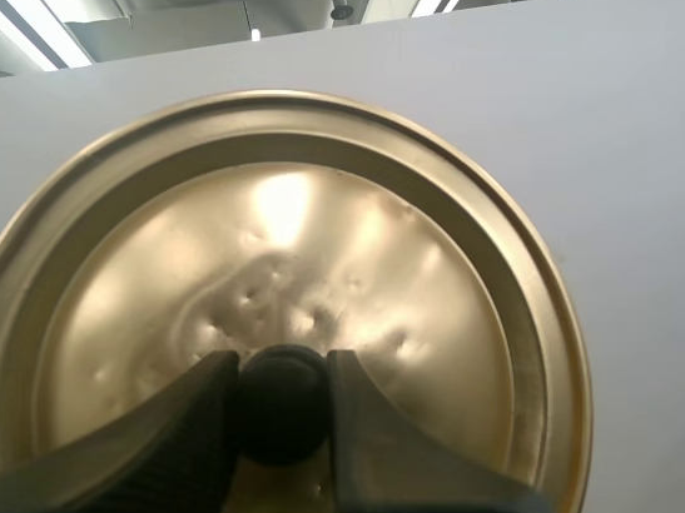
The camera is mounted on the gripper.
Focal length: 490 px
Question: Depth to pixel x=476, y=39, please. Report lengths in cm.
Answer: 46 cm

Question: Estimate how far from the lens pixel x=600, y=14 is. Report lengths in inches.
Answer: 19 in

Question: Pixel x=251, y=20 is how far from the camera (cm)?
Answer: 168 cm

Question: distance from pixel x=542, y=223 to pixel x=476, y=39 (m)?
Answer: 0.19 m

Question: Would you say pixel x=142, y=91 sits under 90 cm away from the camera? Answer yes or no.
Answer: Yes

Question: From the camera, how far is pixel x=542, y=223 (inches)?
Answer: 17 in

